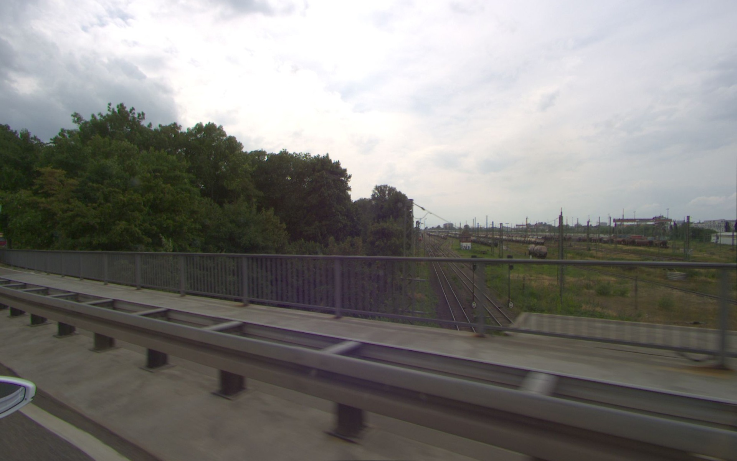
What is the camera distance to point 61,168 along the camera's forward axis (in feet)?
91.4

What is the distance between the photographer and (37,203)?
86.2 ft

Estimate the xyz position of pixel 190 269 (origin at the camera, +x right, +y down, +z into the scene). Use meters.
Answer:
(-4.13, 0.71, 8.72)

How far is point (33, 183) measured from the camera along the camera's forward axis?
30655mm

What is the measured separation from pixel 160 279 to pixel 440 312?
39664 millimetres

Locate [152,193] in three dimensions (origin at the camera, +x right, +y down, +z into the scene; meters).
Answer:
(-15.40, -3.02, 26.77)

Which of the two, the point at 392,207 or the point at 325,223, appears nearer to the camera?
the point at 325,223

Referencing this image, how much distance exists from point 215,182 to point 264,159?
8.72m

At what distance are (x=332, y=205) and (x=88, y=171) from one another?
3242cm

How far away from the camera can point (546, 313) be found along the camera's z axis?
43380mm

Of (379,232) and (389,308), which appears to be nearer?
(389,308)

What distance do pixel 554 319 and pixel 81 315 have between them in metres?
40.1

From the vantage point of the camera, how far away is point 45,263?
654 inches

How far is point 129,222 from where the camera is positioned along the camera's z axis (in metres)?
25.8

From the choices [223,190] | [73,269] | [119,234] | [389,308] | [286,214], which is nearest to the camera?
[73,269]

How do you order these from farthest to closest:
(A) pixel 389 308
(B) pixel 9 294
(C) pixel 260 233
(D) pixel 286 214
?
1. (D) pixel 286 214
2. (C) pixel 260 233
3. (A) pixel 389 308
4. (B) pixel 9 294

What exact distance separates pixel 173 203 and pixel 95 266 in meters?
17.1

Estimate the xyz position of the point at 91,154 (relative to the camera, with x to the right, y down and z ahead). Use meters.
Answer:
(-23.00, -6.61, 31.27)

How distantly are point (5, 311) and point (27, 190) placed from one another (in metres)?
23.7

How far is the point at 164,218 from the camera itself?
86.1 feet

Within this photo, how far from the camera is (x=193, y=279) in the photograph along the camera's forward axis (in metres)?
8.61

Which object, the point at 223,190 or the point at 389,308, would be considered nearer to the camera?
the point at 389,308

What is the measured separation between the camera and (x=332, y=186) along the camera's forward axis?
5688 cm
